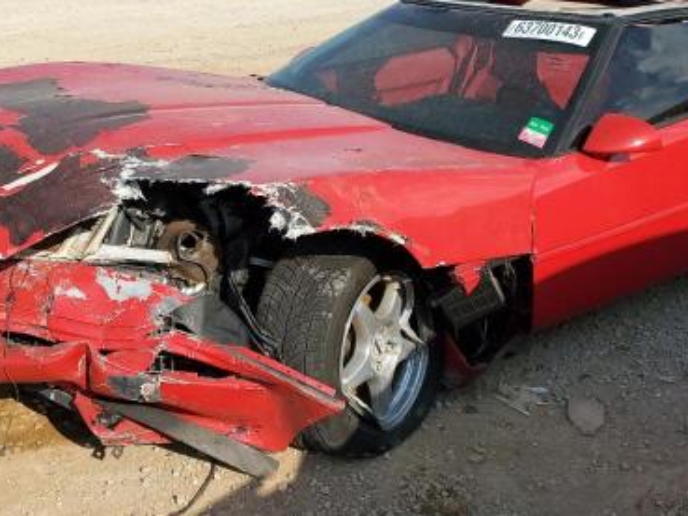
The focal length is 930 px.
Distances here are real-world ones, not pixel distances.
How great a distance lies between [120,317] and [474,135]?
1.60 meters

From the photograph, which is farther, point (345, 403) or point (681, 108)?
point (681, 108)

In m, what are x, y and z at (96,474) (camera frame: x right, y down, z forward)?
(-0.81, 0.71, 3.04)

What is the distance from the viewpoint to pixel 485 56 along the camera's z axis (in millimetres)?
3887

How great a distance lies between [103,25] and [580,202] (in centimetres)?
1123

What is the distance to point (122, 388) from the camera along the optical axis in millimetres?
2594

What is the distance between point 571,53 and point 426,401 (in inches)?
59.8

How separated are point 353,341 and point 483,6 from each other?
6.11 feet

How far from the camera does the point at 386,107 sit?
3890 mm

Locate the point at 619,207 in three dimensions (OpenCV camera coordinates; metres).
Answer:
(1.05, -0.19, 3.57)

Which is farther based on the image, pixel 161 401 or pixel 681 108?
pixel 681 108

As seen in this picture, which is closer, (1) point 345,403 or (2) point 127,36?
(1) point 345,403

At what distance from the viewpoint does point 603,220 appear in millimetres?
3522

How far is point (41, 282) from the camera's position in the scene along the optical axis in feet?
9.00

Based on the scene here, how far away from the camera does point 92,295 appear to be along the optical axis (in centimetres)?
270

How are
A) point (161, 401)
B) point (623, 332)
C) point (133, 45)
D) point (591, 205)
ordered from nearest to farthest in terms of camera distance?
point (161, 401), point (591, 205), point (623, 332), point (133, 45)

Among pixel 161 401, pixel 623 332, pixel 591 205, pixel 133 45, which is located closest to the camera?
pixel 161 401

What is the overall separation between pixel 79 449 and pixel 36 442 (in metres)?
0.16

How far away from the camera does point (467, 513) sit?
2966mm

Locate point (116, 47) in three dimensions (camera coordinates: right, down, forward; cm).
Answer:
(-281, -260, 1129)

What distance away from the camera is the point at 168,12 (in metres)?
14.9

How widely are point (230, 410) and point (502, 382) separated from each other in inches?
55.2

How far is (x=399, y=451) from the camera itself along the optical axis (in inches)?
128
